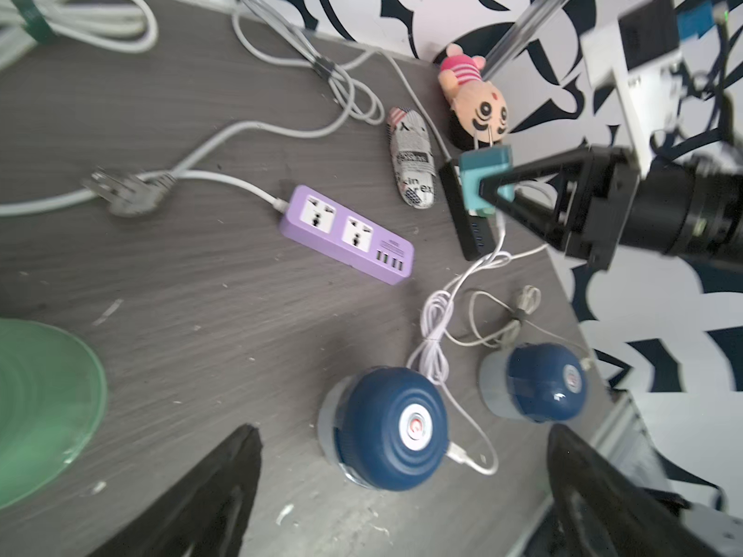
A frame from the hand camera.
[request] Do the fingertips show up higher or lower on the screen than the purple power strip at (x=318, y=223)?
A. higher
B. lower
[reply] B. lower
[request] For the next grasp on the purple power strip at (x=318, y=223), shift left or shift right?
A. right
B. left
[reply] B. left
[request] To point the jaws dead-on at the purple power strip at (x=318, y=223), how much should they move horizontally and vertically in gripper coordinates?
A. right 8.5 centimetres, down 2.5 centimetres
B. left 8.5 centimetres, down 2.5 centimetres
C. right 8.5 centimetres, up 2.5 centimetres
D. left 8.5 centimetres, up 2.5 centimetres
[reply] B. left 8.5 centimetres, down 2.5 centimetres
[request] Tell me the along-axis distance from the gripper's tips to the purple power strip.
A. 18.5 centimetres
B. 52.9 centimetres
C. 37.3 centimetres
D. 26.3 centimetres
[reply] D. 26.3 centimetres
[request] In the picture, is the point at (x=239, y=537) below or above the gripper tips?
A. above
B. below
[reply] B. below
